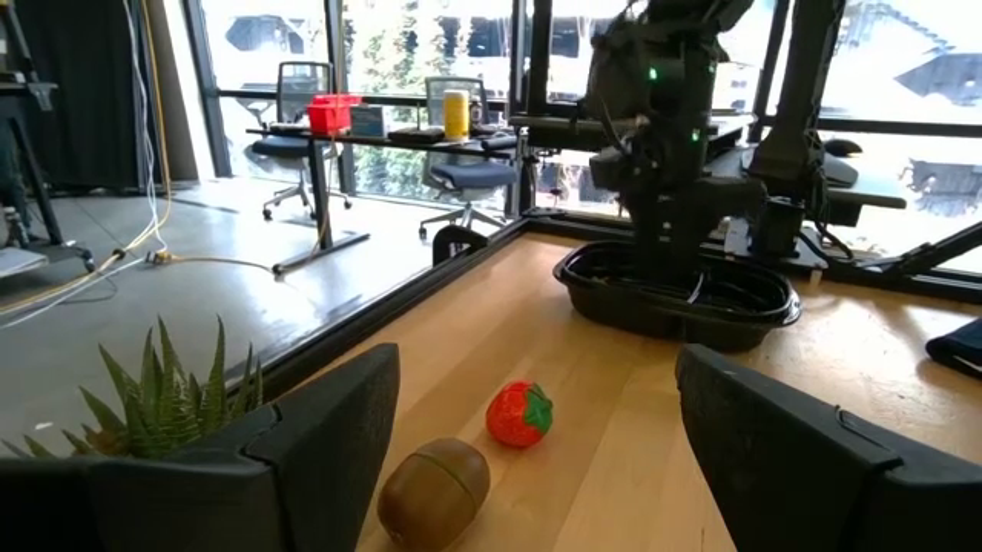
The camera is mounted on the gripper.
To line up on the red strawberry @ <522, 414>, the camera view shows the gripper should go down.
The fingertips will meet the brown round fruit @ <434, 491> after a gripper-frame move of 42 mm left, 133 mm down and 105 mm forward.
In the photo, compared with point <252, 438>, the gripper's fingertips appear higher.
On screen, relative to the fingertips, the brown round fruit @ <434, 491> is lower.
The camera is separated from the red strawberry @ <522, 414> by 329 mm.
